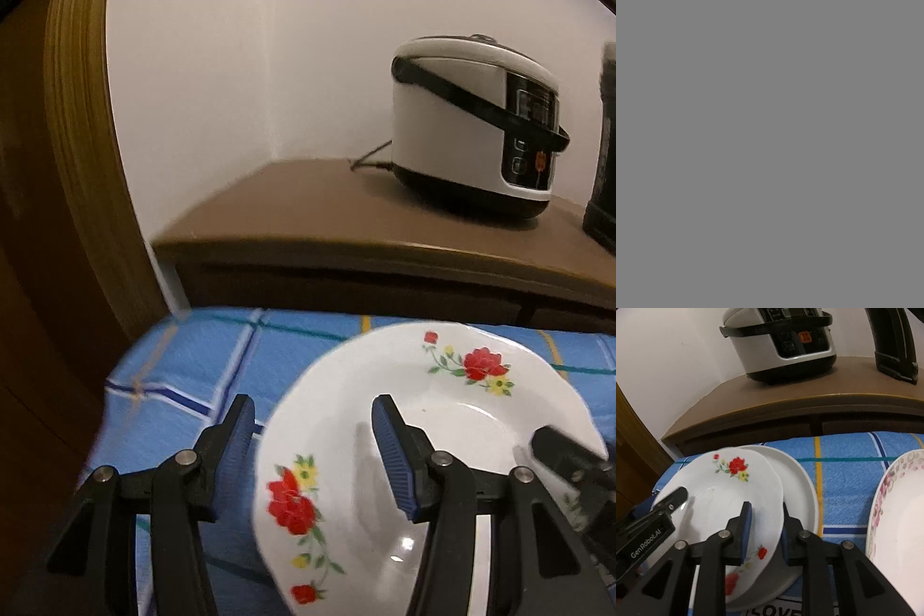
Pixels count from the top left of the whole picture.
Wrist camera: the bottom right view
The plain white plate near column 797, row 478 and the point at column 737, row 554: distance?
~9.6 cm
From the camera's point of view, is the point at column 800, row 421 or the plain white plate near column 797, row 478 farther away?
the point at column 800, row 421
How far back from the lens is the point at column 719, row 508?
~14.6 cm
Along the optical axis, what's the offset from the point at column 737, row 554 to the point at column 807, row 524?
~4.5 cm
